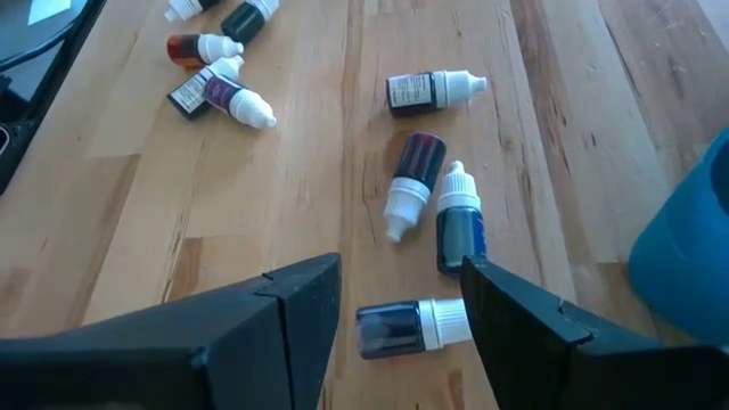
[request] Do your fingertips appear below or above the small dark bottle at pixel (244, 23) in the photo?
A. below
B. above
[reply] A.
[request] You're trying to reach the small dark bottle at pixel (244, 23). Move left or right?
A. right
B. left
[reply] B.
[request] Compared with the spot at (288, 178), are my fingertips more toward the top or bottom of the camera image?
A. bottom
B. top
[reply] A.
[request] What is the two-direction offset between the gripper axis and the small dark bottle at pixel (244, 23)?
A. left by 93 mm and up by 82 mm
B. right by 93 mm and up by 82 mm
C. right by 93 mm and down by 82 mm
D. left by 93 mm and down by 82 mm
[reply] A.
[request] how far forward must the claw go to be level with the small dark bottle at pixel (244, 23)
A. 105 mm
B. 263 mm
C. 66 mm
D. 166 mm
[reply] D.
